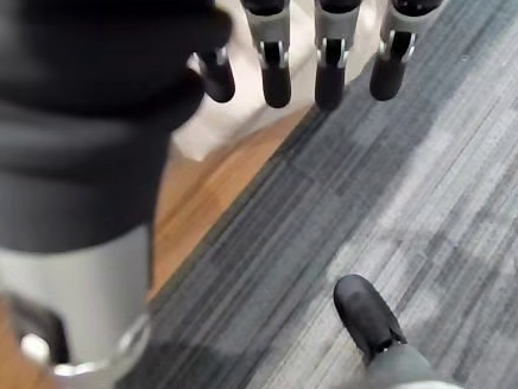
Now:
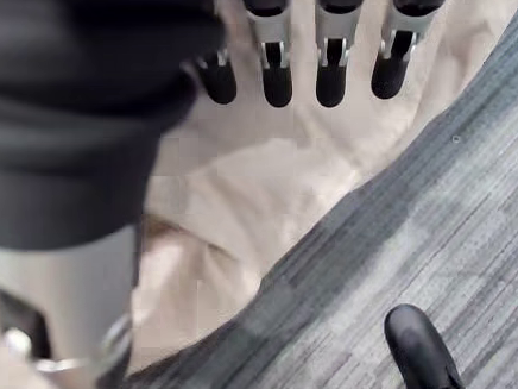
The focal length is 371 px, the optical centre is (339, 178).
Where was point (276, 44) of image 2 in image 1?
on the gripper
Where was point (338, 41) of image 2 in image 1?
on the gripper
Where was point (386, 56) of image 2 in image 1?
on the gripper
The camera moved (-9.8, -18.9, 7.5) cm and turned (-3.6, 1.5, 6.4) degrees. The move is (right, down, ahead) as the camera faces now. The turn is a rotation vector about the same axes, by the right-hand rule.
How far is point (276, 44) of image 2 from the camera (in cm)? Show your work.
Match in image 1: it moves with the camera, so can't triangulate
Depth ≈ 14.3 cm
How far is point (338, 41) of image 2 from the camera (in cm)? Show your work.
Match in image 1: it moves with the camera, so can't triangulate
Depth ≈ 15.5 cm
